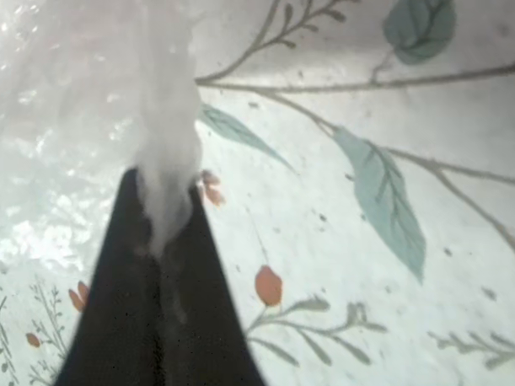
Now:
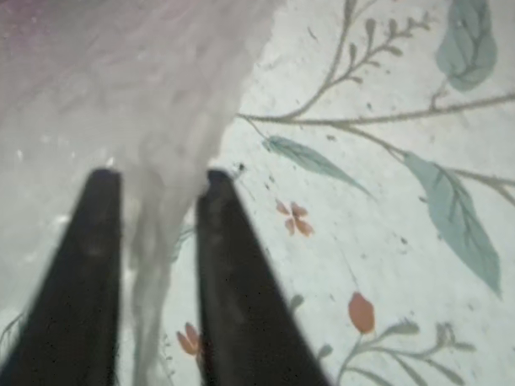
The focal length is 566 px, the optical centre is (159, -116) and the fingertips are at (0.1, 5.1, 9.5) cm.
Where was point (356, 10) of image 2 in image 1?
out of view
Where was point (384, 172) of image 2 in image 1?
[310, 146]
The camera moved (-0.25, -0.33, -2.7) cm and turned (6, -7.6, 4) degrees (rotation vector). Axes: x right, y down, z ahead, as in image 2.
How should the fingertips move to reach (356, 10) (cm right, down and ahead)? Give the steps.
Match in image 1: out of view, so can't triangulate
Depth ≈ 13.6 cm
Right of the camera ≈ 4.7 cm
Down from the camera ≈ 2.8 cm
Offset = (right, down, depth) - fingertips = (4.7, 2.8, 13.6) - (0.1, 5.1, 9.5) = (4.6, -2.3, 4.1) cm
Is that point where the fingertips would close? no
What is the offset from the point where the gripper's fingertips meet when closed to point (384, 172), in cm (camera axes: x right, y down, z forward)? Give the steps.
Match in image 1: (310, 146)
Lens distortion: small
Without the rotation = (310, 146) rotated by (-6, 7.6, -4) degrees = (428, 222)
Parallax in y = 222 - 172 = 50 px
Pixels from centre = 222 - (-116) = 338 px
Depth = (focal length × move down - pixels from centre × move ahead) / parallax = (566 × (-0.33) - 338 × (-2.7)) / 50 = (-186.78 - (-912.6)) / 50 = 725.82 / 50 = 14.5 cm
Right of the camera ≈ 5.8 cm
Down from the camera ≈ 6.9 cm
Offset = (right, down, depth) - fingertips = (5.8, 6.9, 14.5) - (0.1, 5.1, 9.5) = (5.7, 1.8, 5.0) cm
Is that point where the fingertips would close? no
